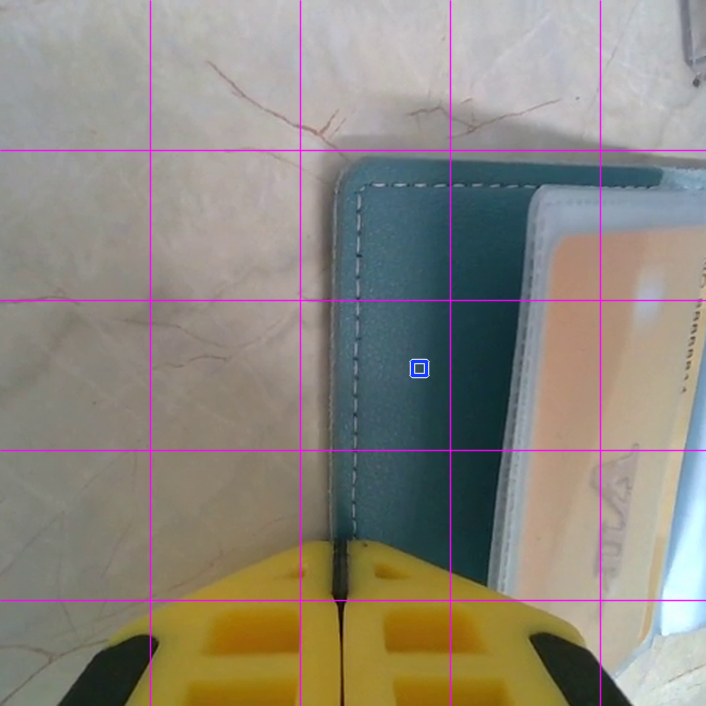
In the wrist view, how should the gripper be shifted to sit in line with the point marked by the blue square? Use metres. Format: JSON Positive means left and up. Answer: {"left_m": -0.012, "up_m": 0.032}
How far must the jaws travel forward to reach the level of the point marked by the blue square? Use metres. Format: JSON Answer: {"answer_m": 0.011}
